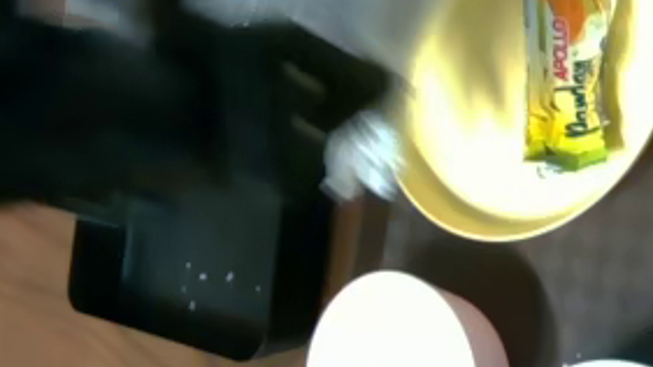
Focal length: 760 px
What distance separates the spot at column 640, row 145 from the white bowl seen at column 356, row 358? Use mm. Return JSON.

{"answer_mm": 201}

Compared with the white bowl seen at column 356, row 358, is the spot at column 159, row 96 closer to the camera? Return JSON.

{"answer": true}

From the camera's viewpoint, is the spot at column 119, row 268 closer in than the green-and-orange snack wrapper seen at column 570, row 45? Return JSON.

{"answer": false}

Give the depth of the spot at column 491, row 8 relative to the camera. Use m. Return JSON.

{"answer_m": 0.409}

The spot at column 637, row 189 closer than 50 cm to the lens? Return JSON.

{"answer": true}

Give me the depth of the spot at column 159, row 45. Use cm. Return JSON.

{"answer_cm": 28.5}

